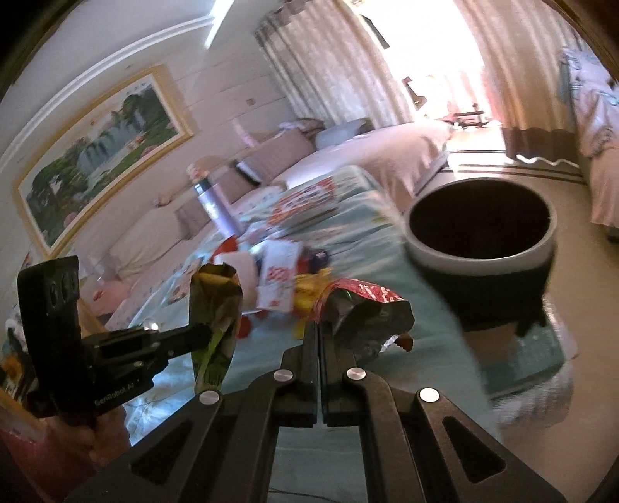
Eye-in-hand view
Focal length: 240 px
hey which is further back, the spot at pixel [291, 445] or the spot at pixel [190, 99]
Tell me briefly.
The spot at pixel [190, 99] is the more distant one.
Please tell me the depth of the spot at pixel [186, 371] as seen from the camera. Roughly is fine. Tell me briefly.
0.3 meters.
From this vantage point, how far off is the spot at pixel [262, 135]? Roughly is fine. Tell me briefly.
Roughly 2.4 meters from the viewpoint.
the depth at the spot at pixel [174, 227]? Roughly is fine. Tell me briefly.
I'd estimate 1.9 meters.
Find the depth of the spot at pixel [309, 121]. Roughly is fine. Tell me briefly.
Looks like 2.3 meters.
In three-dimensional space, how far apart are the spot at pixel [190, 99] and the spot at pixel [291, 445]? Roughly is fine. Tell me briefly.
I'd say 2.8 meters.
